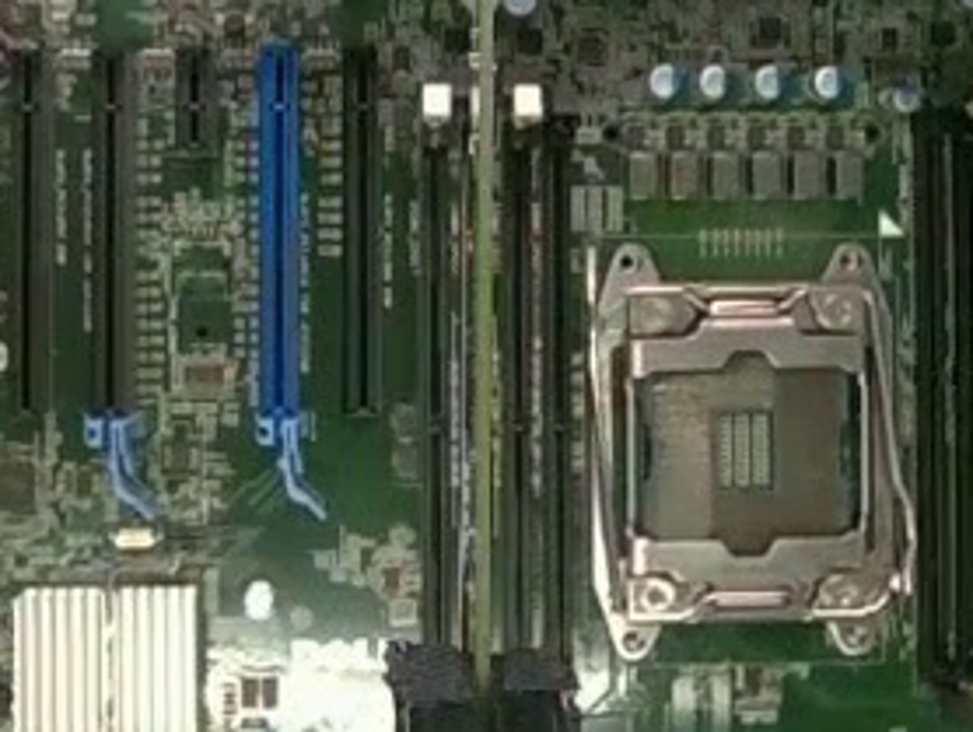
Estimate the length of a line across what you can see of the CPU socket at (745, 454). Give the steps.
Physical size ≈ 8.4 cm
Endpoints: (731, 283), (759, 622)
Size in pixels = √((759 − 731)² + (622 − 283)²) = 340 px
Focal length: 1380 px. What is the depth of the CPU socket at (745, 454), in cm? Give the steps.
Distance = focal length × physical size / size in pixels = 1380 × 8.4 / 340 = 34.1 cm
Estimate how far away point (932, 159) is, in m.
0.349
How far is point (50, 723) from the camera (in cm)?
33.3
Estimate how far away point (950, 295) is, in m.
0.349
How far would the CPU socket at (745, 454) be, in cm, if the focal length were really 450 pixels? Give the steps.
Distance = focal length × physical size / size in pixels = 450 × 8.4 / 340 = 11.1 cm
